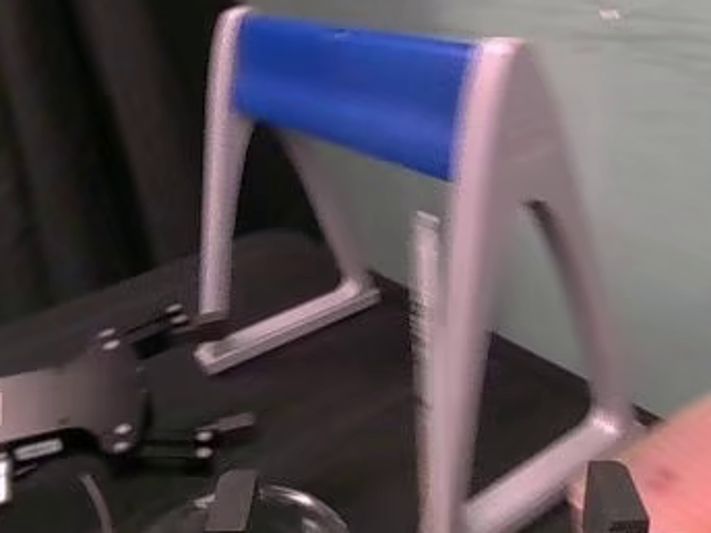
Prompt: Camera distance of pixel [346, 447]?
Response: 56.3 centimetres.

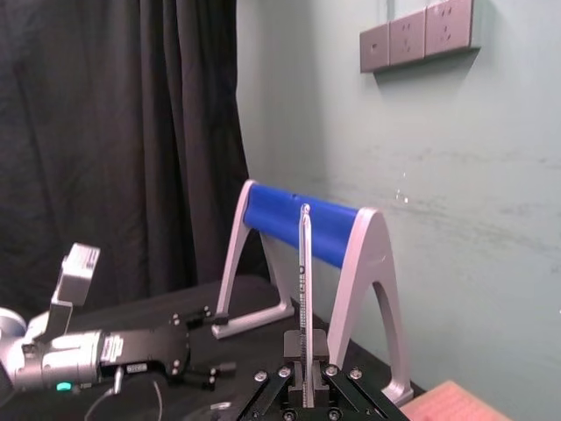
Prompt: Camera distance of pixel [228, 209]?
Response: 108.9 centimetres.

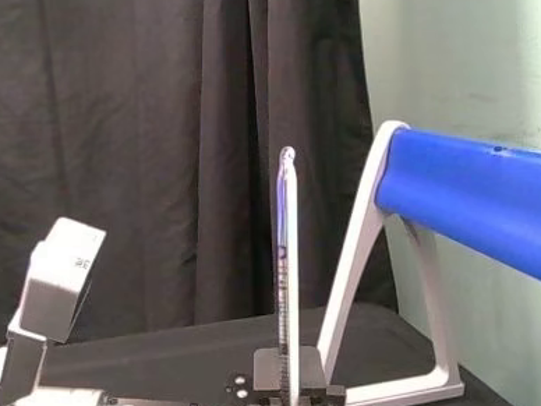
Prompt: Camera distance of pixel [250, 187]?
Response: 103.6 centimetres.

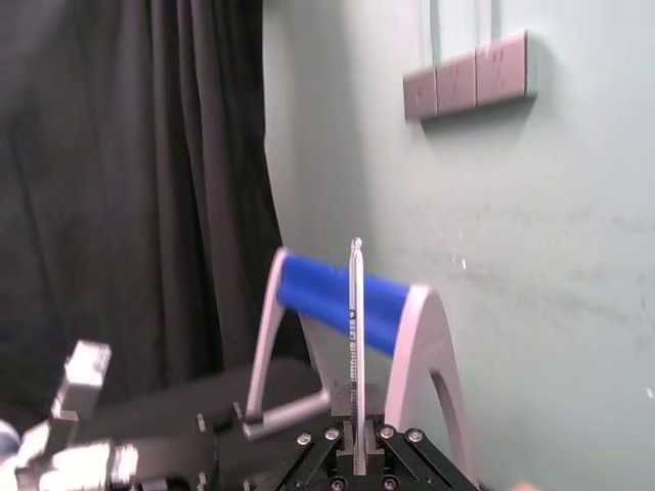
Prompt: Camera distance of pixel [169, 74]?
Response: 101.3 centimetres.

